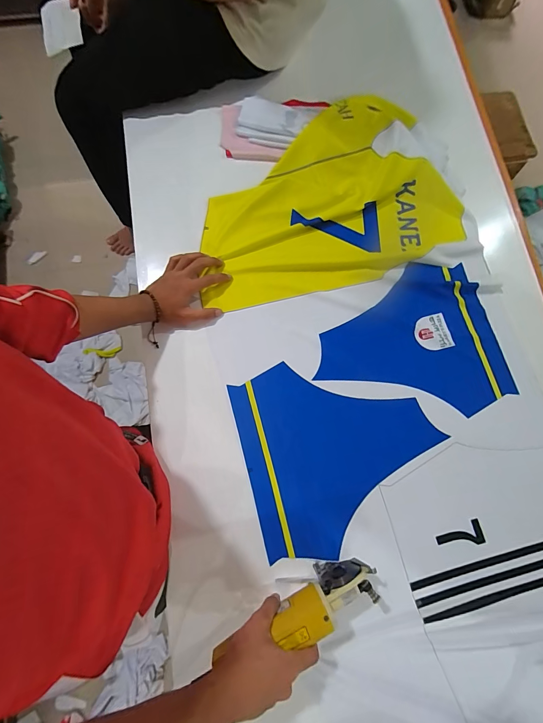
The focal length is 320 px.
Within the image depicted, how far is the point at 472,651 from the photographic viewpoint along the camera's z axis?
1.603 feet

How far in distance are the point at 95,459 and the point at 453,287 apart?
637 millimetres

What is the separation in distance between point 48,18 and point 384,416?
112.3 cm

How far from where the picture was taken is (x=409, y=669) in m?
0.483

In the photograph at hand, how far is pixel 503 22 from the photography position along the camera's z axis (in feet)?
5.181

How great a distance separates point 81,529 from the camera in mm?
285

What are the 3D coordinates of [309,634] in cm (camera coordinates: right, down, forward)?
(4.9, 35.3, 41.1)

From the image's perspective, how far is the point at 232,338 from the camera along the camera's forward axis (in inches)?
23.40

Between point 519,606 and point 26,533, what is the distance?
0.691 m

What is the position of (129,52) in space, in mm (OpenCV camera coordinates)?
(-304, -665, 682)

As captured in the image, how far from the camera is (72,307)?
1.383 feet

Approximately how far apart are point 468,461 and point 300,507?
301mm

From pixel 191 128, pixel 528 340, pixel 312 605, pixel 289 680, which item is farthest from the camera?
pixel 191 128

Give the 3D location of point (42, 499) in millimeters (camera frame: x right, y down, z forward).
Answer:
(-178, 107, 246)

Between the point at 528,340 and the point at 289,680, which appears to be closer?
the point at 289,680

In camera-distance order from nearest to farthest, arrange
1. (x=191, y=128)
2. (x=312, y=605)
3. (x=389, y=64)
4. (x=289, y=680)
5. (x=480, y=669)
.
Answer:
(x=289, y=680) → (x=312, y=605) → (x=480, y=669) → (x=191, y=128) → (x=389, y=64)

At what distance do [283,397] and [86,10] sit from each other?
36.78 inches

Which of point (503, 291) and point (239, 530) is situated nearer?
point (239, 530)

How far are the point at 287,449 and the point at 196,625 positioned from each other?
0.304 metres

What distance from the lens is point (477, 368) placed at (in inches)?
23.02

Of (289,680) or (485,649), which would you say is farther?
(485,649)

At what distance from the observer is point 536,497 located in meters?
0.541

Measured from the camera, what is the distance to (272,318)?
1.956 ft
